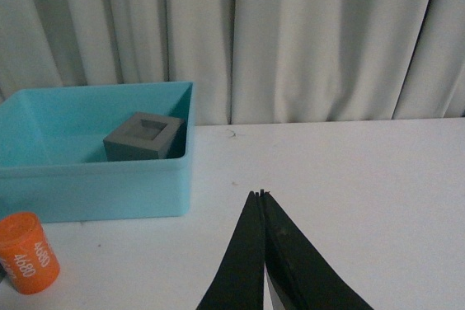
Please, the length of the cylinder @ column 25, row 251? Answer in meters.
Around 0.089 m long.
